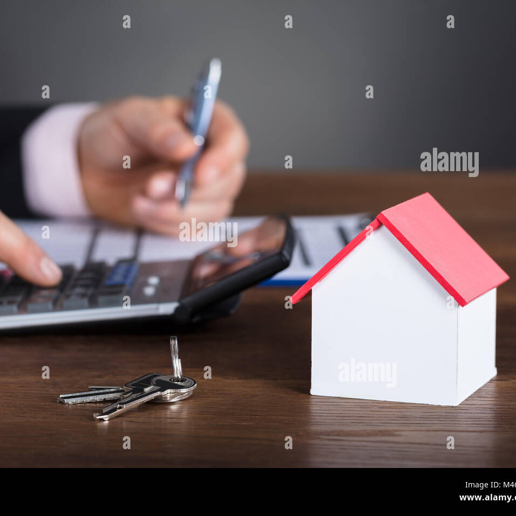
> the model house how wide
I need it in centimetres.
roughly 8.2 cm
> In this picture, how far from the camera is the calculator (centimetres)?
58.6 cm from the camera.
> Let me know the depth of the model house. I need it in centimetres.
48.6 cm or so.
